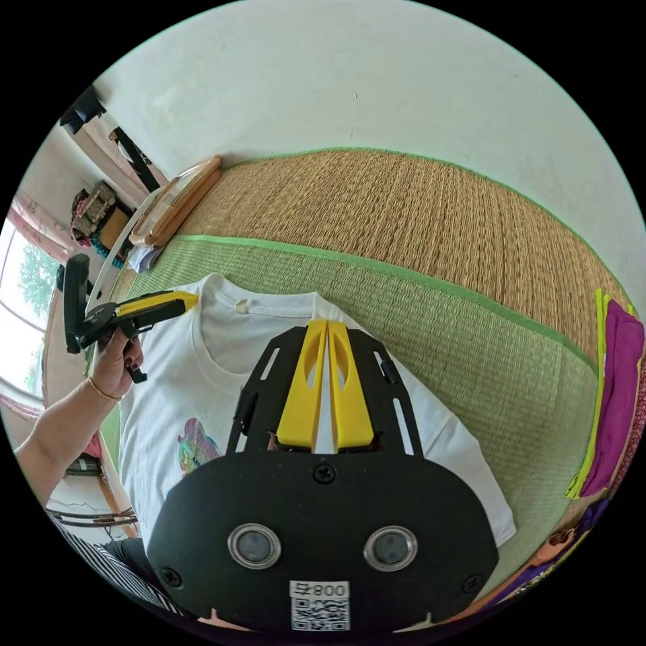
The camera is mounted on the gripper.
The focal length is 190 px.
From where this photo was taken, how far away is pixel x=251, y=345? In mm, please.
214 millimeters.

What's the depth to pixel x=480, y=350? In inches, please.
6.0 inches.

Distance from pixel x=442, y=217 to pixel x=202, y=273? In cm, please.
38.7 centimeters.

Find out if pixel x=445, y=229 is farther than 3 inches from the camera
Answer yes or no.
Yes.

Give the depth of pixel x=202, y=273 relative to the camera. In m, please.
0.284 meters.

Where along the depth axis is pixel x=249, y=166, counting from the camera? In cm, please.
38.9 centimeters.

